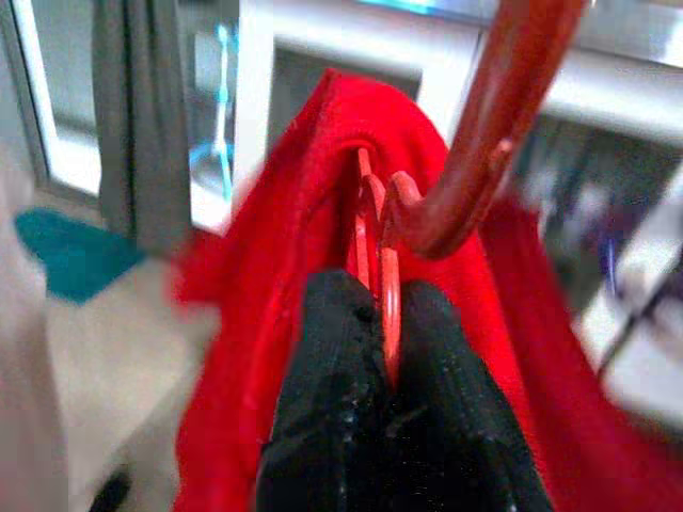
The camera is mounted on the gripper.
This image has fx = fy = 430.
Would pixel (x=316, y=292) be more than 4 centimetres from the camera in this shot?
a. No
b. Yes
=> b. Yes
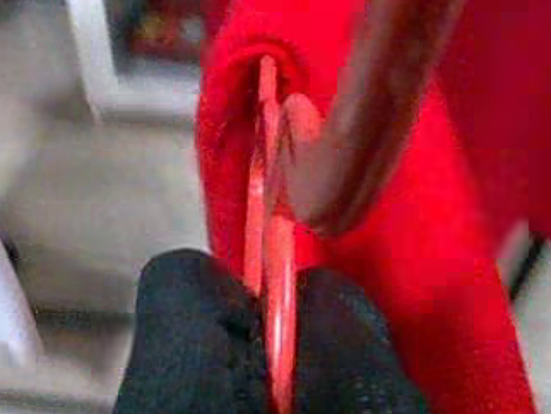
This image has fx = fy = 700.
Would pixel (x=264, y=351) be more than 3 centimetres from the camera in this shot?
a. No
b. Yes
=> b. Yes
